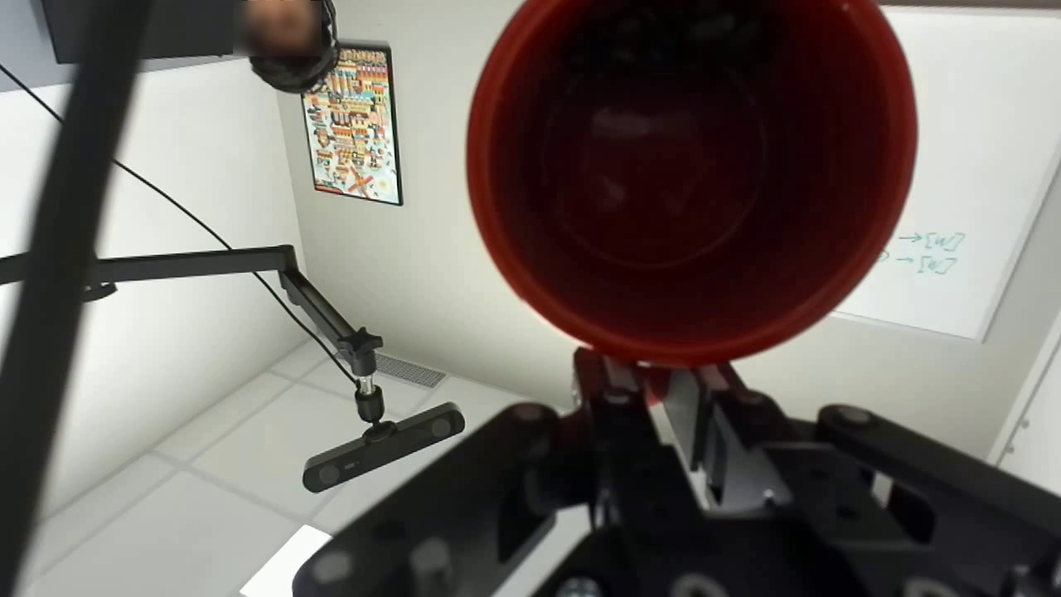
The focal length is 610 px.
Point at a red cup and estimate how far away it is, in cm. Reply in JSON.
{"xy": [686, 200], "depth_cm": 18.2}
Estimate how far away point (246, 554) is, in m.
2.036
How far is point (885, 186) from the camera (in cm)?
12.5
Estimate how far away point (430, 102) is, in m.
2.183
